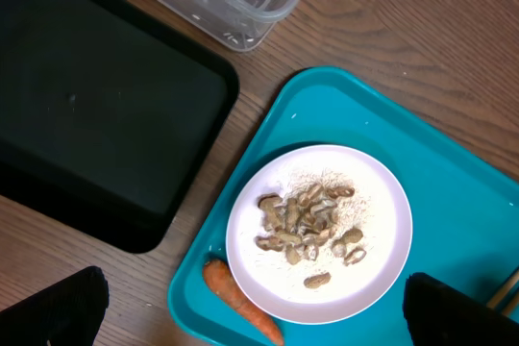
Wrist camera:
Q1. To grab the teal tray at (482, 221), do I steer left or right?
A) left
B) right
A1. B

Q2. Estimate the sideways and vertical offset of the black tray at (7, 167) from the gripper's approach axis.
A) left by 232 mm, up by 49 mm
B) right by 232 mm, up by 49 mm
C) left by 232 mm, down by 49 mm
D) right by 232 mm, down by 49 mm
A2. C

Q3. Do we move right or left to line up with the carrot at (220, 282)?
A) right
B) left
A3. B

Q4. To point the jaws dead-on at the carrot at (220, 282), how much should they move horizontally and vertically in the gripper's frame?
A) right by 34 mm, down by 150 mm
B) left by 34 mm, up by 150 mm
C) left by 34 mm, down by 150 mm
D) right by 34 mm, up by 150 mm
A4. C

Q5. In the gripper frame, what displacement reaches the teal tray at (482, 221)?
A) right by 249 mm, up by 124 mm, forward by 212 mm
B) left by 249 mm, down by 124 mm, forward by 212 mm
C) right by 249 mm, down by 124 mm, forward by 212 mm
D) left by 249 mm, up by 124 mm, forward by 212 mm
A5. C

